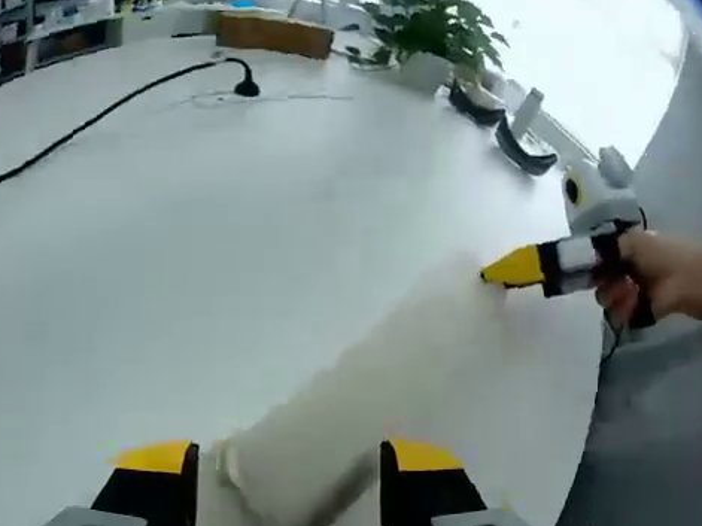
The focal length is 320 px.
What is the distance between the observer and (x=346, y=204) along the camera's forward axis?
0.282m

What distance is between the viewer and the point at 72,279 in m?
0.142

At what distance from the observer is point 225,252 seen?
200mm

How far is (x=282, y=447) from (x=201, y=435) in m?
0.040

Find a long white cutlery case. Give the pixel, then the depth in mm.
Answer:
(342, 401), 150 mm

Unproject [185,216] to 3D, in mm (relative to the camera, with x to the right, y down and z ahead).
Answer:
(-120, -37, 208)

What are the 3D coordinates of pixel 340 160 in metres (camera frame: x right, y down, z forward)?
(-0.009, -0.114, 0.336)

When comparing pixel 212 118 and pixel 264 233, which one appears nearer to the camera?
pixel 264 233

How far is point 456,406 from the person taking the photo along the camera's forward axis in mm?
185

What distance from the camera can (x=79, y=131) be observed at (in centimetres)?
22.1

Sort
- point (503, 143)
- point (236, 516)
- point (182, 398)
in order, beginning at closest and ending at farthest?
point (236, 516) → point (182, 398) → point (503, 143)

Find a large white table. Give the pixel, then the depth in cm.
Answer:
(133,237), 18.0 cm

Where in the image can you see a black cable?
(32, 160)

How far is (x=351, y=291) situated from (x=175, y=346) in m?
0.119

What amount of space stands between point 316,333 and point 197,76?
487 millimetres

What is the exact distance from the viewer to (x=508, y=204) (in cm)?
45.8

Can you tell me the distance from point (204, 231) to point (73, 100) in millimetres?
391

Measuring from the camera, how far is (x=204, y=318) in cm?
16.4

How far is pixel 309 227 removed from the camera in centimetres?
24.4

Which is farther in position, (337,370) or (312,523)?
(337,370)
